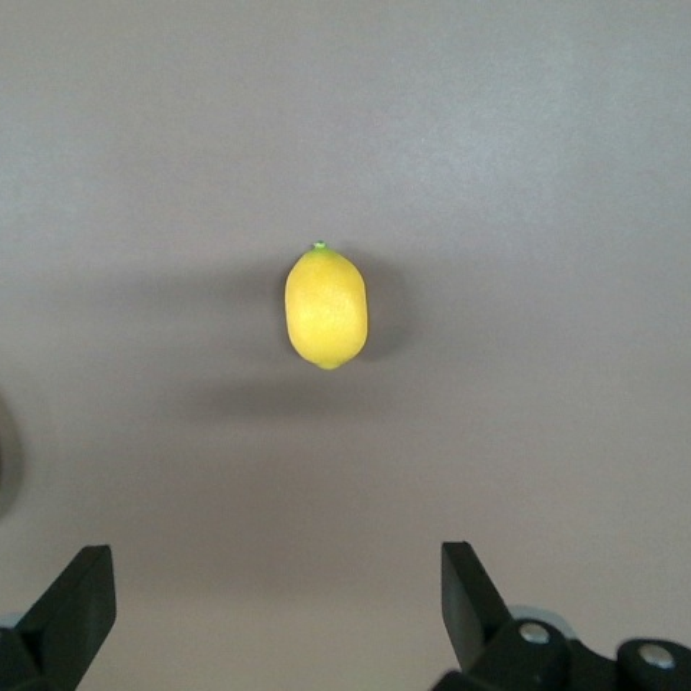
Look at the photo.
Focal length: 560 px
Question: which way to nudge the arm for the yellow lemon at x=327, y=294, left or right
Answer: right

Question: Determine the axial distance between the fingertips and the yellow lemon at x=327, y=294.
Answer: 22.7 centimeters

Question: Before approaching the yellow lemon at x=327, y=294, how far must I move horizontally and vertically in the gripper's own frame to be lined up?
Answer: 2.1 centimeters right, 7.0 centimeters up

